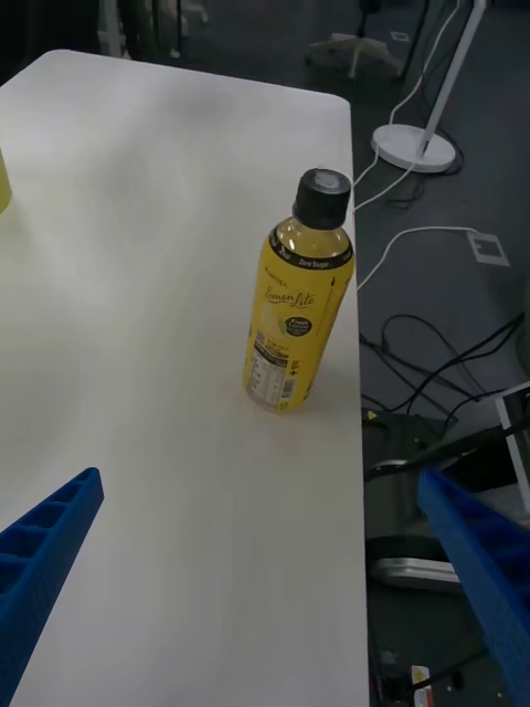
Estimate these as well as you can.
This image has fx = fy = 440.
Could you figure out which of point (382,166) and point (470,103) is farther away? Point (470,103) is more distant.
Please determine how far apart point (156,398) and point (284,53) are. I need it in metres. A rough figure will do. They're about 3.64m apart.
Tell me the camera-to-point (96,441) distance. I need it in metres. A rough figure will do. 0.35m or so.
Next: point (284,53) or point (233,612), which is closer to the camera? Point (233,612) is the nearer one.
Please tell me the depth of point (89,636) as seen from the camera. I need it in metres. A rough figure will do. 0.27m, roughly.
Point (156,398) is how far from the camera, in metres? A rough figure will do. The camera is 0.38m from point (156,398).
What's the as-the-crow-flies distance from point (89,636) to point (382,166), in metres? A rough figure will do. approx 2.41m
